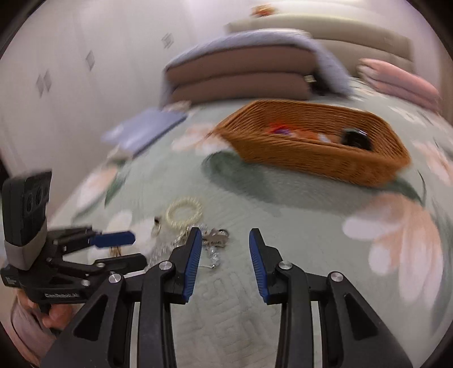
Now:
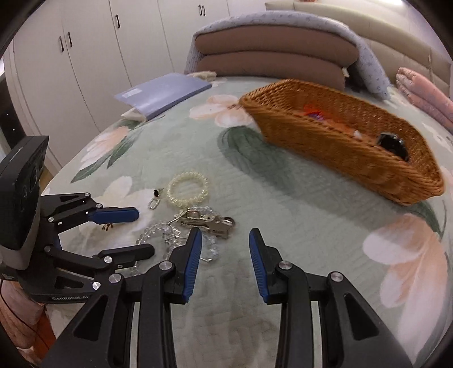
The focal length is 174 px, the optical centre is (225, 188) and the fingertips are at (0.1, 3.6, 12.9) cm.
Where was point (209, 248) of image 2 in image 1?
[211, 257]
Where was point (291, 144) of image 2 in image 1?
[265, 159]
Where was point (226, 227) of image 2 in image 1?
[222, 237]
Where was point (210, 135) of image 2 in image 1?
[194, 163]
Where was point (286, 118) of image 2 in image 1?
[256, 138]
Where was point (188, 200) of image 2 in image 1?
[186, 221]
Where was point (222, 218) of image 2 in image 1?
[217, 230]
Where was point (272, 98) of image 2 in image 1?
[243, 121]
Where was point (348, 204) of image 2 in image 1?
[324, 198]
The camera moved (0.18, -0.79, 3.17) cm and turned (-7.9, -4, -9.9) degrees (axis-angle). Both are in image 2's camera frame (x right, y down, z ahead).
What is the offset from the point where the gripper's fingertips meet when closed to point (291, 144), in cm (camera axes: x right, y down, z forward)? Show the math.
In image 1: (265, 159)
Lens distortion: small
Corrected for the turn = (265, 159) rotated by (7.9, 4, 9.9) degrees = (286, 142)
Shift in x = 286 - 291 = -5 px, too small to triangulate
Estimated depth ≈ 20.8 cm
Right of the camera ≈ 8.5 cm
Down from the camera ≈ -5.6 cm
From the fingertips = (right, down, depth) - fingertips = (8.5, -5.6, 20.8) - (0.1, 3.6, 12.9) = (8.4, -9.2, 7.9) cm
Between the fingers? no
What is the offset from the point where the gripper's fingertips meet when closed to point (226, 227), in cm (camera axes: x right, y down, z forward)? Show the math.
In image 1: (222, 237)
Lens distortion: small
Corrected for the turn = (222, 237) rotated by (7.9, 4, 9.9) degrees = (228, 212)
Shift in y = 212 - 227 = -15 px
Pixels from centre = 212 - 188 = 24 px
Depth = (focal length × move down - pixels from centre × move ahead) / shift = (174 × (-0.79) - 24 × 3.17) / (-15) = (-137.46 - 76.08) / (-15) = -213.54 / (-15) = 14.2 cm
Right of the camera = (x - centre x) × depth / focal length = (226 - 225) × 14.2 / 174 = 0.1 cm
Down from the camera = (y - centre y) × depth / focal length = (227 - 188) × 14.2 / 174 = 3.2 cm
From the fingertips = (right, down, depth) - fingertips = (0.1, 3.2, 14.2) - (0.1, 3.6, 12.9) = (0.0, -0.4, 1.3) cm
Between the fingers? maybe
